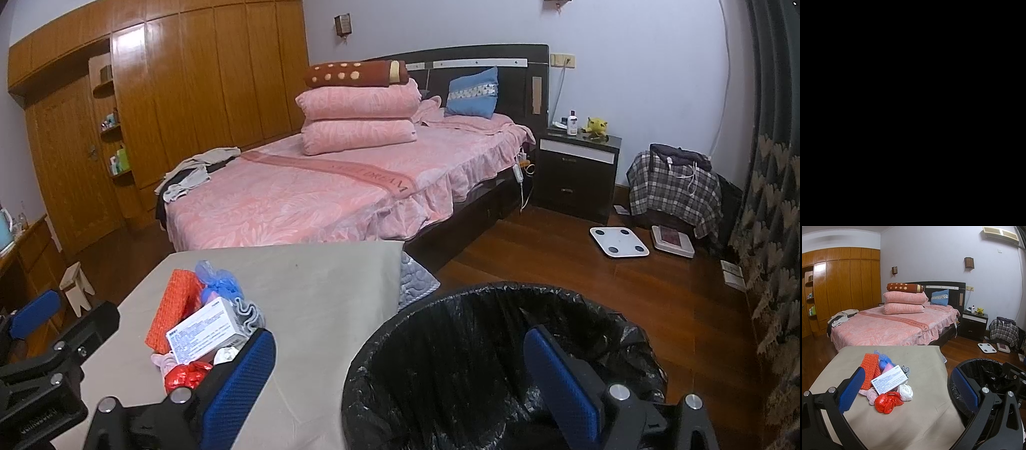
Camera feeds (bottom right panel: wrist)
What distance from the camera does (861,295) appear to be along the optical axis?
114.27 inches

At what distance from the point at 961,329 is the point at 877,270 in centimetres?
332.3

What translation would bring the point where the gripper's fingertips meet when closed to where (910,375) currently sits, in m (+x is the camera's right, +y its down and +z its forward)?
(-0.008, 0.109, 0.262)

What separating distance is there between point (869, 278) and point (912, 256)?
1596 mm

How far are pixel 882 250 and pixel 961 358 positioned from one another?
4.089m

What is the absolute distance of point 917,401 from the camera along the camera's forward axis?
11.22 inches

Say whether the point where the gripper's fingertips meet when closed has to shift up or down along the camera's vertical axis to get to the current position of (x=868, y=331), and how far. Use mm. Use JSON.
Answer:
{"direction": "up", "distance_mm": 104}

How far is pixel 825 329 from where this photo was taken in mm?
2230

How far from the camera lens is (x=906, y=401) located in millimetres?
282

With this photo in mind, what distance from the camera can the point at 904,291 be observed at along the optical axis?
4.690ft

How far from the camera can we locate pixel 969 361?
425 millimetres

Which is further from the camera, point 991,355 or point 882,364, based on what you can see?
point 991,355

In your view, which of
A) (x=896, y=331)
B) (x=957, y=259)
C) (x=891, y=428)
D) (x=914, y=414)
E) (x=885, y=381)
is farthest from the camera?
(x=957, y=259)

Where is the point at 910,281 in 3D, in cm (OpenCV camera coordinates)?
(-8.7, -155.1, 260.9)

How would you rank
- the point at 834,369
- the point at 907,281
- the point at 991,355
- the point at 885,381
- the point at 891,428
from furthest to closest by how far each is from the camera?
the point at 907,281, the point at 991,355, the point at 834,369, the point at 885,381, the point at 891,428

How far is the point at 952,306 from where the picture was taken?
2.068 meters

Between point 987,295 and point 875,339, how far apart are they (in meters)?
2.105

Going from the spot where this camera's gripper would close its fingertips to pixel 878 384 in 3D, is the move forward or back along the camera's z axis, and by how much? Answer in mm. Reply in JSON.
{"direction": "forward", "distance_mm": 150}

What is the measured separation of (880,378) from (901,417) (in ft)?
0.441

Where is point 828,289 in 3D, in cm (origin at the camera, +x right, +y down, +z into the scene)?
(-232.9, -134.8, 195.7)

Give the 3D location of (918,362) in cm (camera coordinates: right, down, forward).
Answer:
(2.1, 10.9, 46.6)

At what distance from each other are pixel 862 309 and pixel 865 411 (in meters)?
3.468

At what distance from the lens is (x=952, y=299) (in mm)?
2019

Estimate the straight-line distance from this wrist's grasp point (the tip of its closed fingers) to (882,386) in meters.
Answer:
0.202

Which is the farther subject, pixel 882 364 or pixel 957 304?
pixel 957 304

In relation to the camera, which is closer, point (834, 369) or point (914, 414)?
point (914, 414)

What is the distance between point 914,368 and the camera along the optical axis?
1.408 ft
